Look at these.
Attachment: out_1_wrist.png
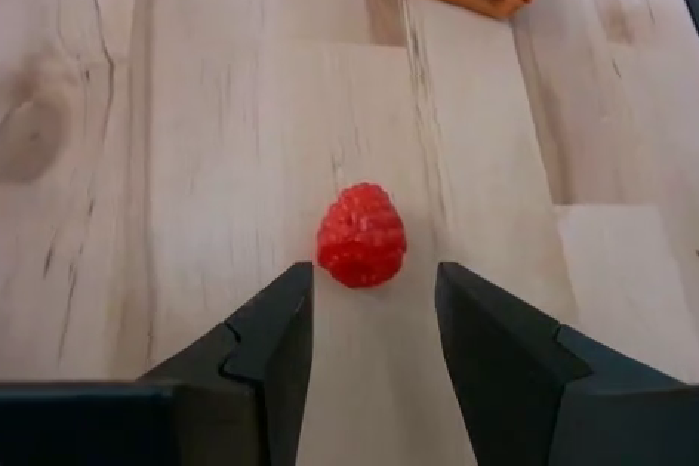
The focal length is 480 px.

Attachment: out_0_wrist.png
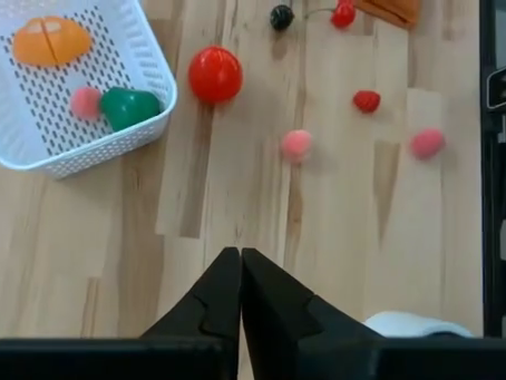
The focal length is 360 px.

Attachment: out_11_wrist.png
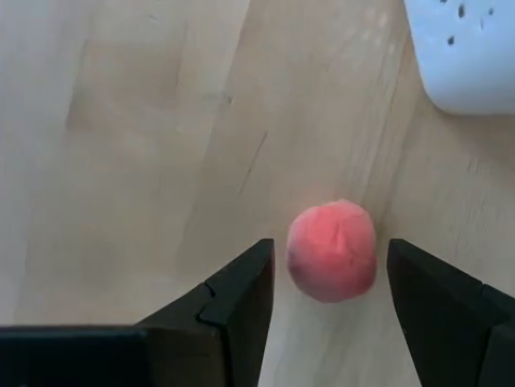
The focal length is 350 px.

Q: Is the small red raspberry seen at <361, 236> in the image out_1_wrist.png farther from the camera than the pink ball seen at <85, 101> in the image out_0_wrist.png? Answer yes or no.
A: No.
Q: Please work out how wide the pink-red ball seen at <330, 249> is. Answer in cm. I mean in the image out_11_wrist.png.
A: 2.8
